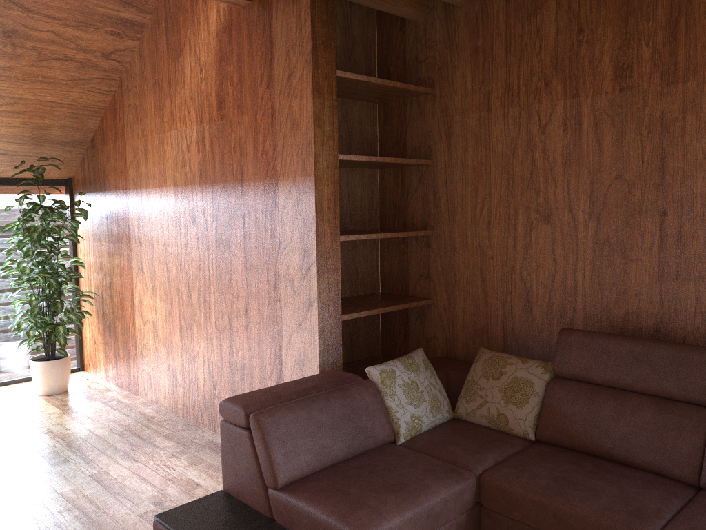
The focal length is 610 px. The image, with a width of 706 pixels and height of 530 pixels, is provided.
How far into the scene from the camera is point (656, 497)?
204cm

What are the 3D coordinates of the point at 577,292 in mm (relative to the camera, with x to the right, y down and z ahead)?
(976, 108, 2783)

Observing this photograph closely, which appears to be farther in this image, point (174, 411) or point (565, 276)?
point (174, 411)

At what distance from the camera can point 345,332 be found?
11.5 feet

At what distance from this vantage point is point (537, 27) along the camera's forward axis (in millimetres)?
2820

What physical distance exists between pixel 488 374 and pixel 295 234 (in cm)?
110

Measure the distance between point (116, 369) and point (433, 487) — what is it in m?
3.16

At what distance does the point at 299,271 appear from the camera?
2.87m

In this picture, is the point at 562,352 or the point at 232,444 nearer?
the point at 232,444

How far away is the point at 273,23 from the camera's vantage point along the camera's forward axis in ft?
9.39

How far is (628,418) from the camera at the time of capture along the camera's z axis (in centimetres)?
233

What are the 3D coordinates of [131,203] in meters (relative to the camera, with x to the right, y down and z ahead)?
(-1.56, -0.43, 4.11)

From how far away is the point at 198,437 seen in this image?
11.4 feet

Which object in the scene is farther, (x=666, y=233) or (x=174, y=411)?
(x=174, y=411)

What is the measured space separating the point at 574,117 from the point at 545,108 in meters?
0.16

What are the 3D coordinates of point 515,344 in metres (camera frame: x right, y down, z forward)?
(0.76, 0.37, 3.04)

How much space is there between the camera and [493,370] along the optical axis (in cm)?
276

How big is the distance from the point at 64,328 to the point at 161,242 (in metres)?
1.05

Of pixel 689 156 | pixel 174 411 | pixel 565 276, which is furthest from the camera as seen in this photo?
pixel 174 411

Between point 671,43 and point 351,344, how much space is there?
2164 millimetres

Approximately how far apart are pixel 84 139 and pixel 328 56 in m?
2.56

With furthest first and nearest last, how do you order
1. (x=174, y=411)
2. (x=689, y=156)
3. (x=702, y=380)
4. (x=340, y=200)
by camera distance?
(x=174, y=411)
(x=340, y=200)
(x=689, y=156)
(x=702, y=380)

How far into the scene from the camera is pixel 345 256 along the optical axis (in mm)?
3471
